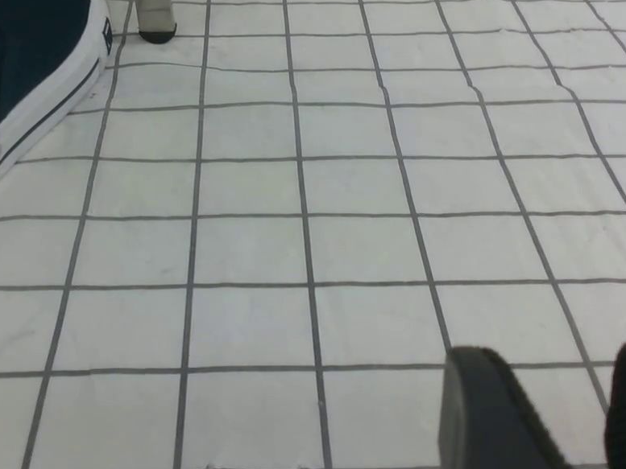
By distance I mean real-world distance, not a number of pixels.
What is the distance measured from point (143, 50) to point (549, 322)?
12.19 inches

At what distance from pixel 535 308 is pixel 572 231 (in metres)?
0.059

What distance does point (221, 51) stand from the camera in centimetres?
48.6

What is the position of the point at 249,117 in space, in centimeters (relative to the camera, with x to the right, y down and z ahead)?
(-3.8, -7.0, 43.3)

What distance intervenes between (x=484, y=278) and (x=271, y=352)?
0.357ft

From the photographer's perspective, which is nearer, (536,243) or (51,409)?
(51,409)

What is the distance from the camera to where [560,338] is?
32.7 cm

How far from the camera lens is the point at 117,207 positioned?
371 mm

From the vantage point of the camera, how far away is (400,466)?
0.278m

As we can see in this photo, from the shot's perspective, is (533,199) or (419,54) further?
(419,54)

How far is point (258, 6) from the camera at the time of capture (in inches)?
20.99

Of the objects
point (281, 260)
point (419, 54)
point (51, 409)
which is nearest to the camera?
point (51, 409)

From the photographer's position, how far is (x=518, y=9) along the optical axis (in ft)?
1.778

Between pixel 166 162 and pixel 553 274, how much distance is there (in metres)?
0.207

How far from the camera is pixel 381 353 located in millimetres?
315

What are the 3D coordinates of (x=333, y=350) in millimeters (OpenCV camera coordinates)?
(9, 50, 314)

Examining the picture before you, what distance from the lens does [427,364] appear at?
0.312 m
